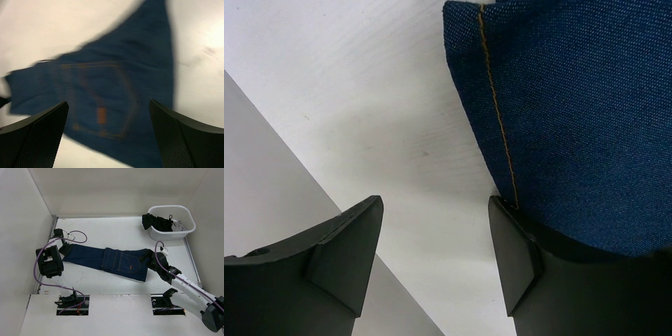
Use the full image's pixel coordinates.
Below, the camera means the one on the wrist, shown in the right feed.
How far away is the trousers located at 573,126 from the hand's fingertips? Give it in cm.
About 7.9 cm from the trousers located at 573,126.
